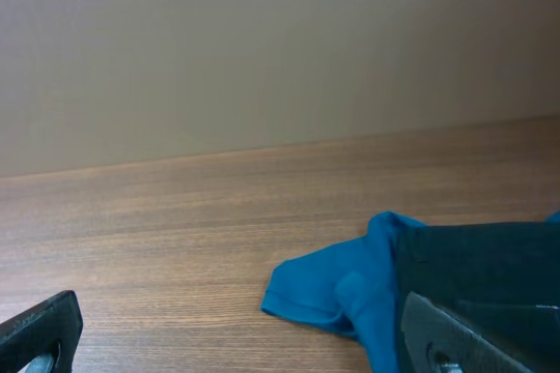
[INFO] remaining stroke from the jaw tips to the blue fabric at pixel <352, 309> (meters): 0.125
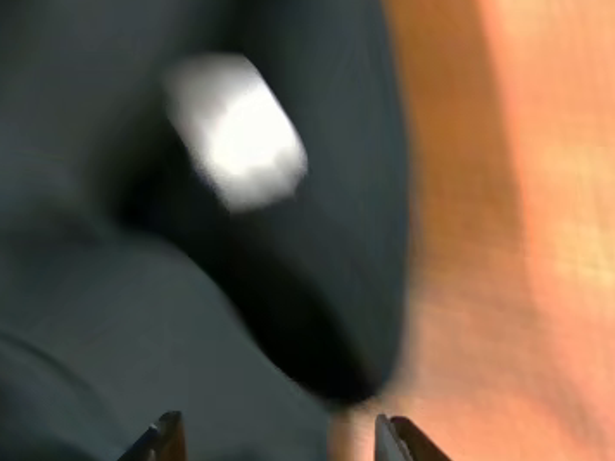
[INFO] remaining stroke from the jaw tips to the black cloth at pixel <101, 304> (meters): 0.115
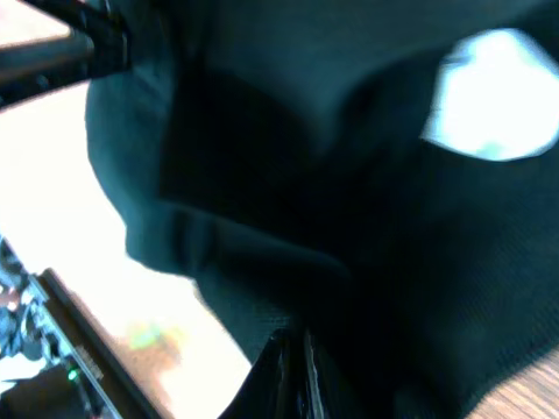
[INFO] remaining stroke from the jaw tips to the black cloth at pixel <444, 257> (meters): 0.040
